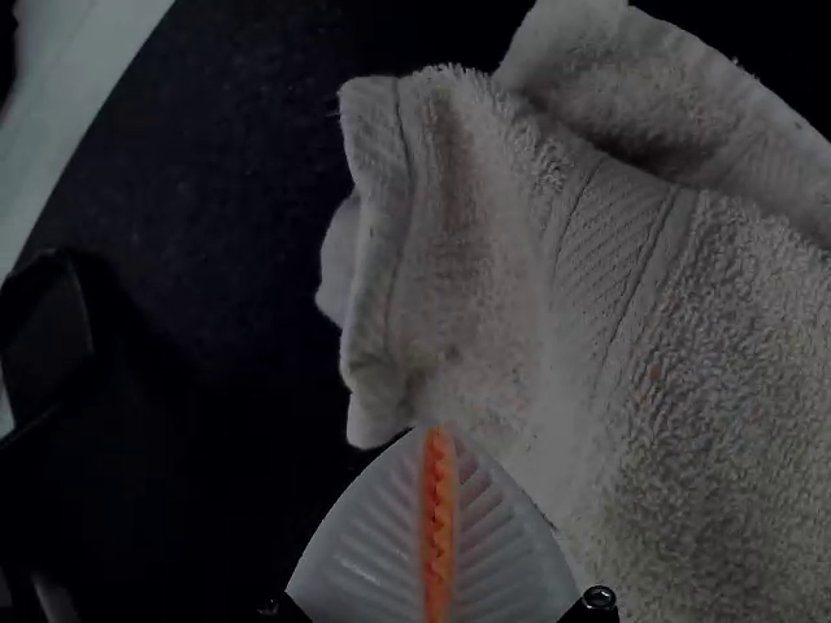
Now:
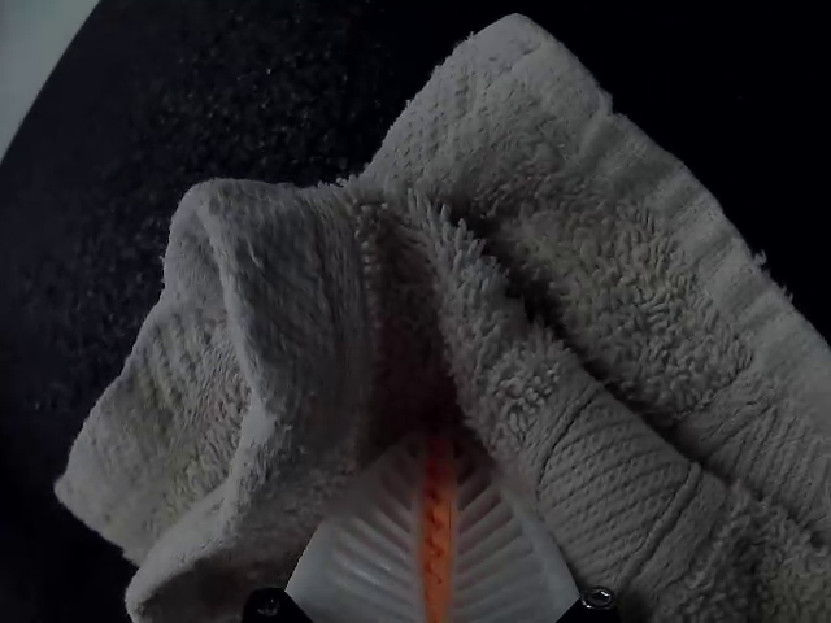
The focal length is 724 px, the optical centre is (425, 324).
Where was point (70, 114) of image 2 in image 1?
[205, 38]
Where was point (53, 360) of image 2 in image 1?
[220, 218]
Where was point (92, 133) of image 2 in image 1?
[239, 47]
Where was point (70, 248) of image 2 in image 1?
[230, 132]
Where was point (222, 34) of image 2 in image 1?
out of view
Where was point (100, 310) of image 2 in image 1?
[276, 169]
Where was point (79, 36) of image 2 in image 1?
out of view
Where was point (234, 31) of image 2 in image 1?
out of view
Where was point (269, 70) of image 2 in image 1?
out of view
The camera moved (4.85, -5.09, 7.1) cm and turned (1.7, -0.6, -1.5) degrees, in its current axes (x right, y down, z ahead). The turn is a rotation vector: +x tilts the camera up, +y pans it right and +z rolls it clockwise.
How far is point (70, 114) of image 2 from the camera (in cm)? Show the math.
In image 1: (205, 38)
Lens distortion: too large to triangulate
Depth ≈ 26.6 cm
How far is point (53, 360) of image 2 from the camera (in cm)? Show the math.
In image 1: (220, 218)
Lens distortion: too large to triangulate
Depth ≈ 22.1 cm
